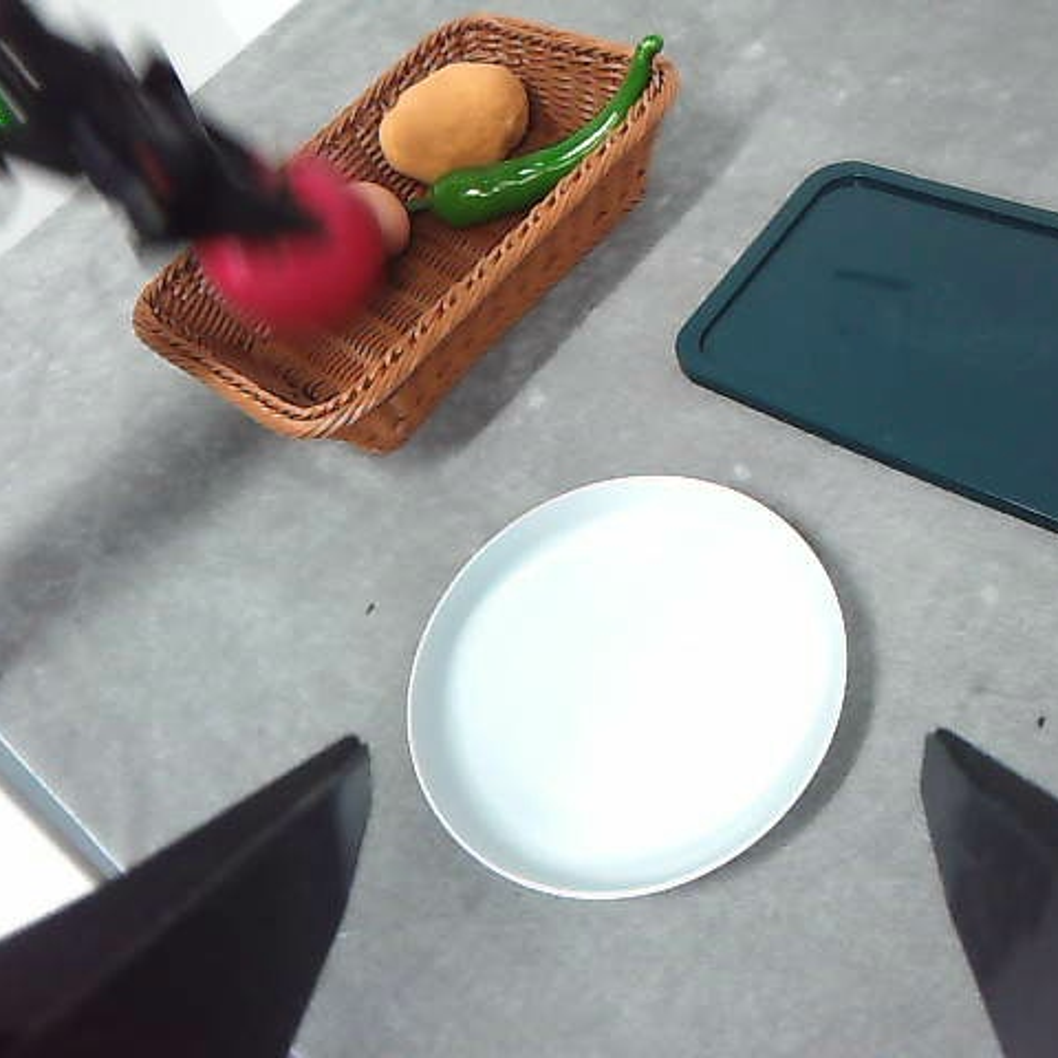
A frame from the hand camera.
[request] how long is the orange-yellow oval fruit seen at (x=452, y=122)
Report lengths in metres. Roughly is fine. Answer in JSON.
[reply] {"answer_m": 0.09}
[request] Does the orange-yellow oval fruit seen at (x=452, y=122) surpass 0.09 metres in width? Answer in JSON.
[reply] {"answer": false}
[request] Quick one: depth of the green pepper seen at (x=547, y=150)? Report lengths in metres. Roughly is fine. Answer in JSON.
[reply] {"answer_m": 0.56}
